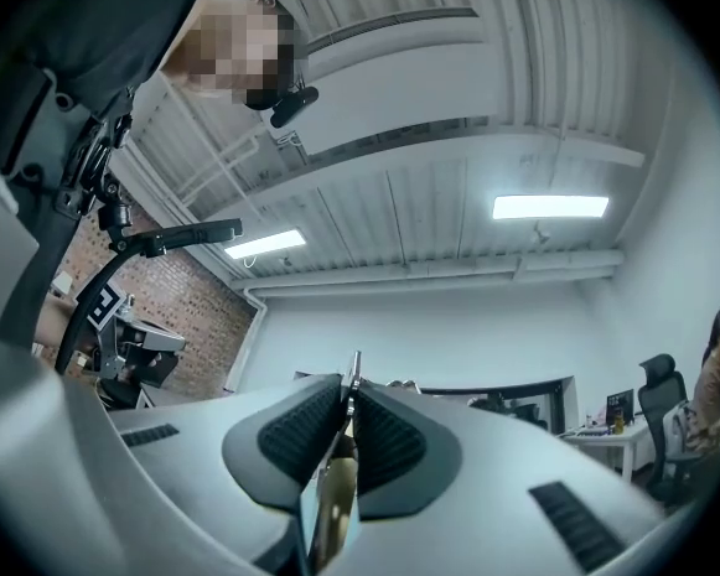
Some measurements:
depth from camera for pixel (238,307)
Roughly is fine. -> approximately 9ft
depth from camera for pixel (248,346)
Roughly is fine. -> approximately 8ft
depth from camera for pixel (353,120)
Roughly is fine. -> approximately 3ft
